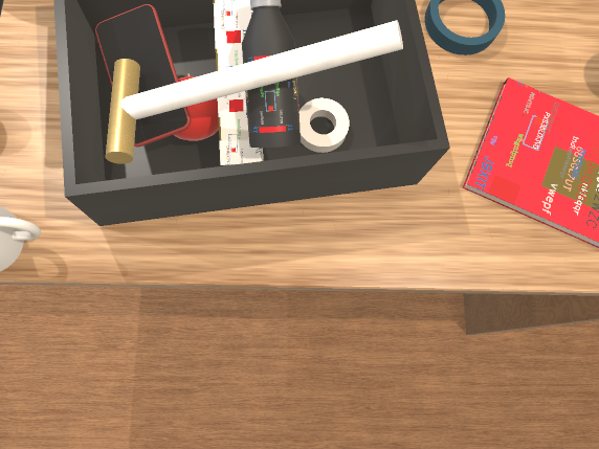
Question: Report the depth value at the spot at <200, 124>.
1. 0.281 meters
2. 0.607 meters
Answer: 2

Question: Report the depth value at the bottle near <274, 97>.
1. 0.330 meters
2. 0.536 meters
Answer: 2

Question: Report the depth value at the spot at <260, 173>.
1. 0.258 meters
2. 0.541 meters
Answer: 2

Question: Report the depth value at the spot at <461, 127>.
1. 0.697 meters
2. 1.377 meters
Answer: 1

Question: Report the depth value at the spot at <276, 155>.
1. 0.667 meters
2. 0.308 meters
3. 1.446 meters
4. 3.133 meters
Answer: 1

Question: Report the depth value at the spot at <391, 310>.
1. 1.480 meters
2. 2.208 meters
Answer: 1

Question: Estimate the true distance between the bottle near <274, 97> and the spot at <200, 124>.
1. 0.112 meters
2. 0.060 meters
3. 0.032 meters
4. 0.208 meters
Answer: 1

